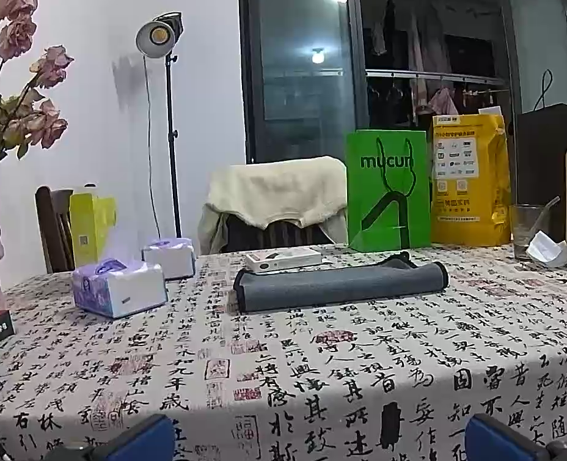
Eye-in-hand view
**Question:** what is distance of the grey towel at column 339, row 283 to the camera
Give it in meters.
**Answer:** 0.596 m.

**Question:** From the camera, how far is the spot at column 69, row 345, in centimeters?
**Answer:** 49.7 cm.

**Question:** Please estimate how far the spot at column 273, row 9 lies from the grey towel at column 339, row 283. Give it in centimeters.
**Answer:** 227.6 cm.

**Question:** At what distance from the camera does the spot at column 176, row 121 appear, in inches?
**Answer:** 86.7 in.

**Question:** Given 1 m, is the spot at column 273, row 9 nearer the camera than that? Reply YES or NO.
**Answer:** NO.

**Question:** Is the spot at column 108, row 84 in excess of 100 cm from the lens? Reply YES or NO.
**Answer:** YES.

